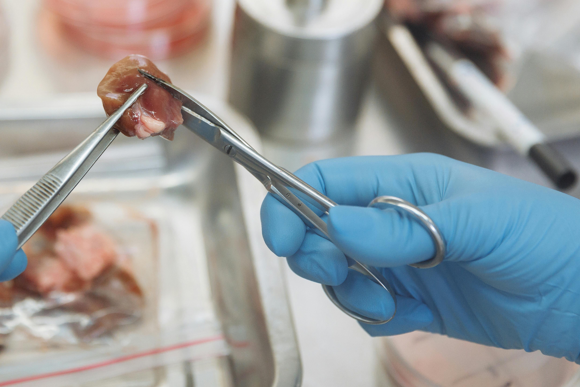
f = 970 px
Which sits further from the lens, the silver metal canister or the metal forceps located at (293, 188)?
[A] the silver metal canister
[B] the metal forceps
[A]

Give me the depth of the clear plastic zip bag located at (96, 316).
[A] 431.8 centimetres
[B] 201.8 centimetres
[C] 94.4 centimetres
[D] 44.1 centimetres
[D]

From this vantage point, how far off is the spot at (296, 61)?
[A] 46.2 centimetres
[B] 22.2 centimetres
[A]

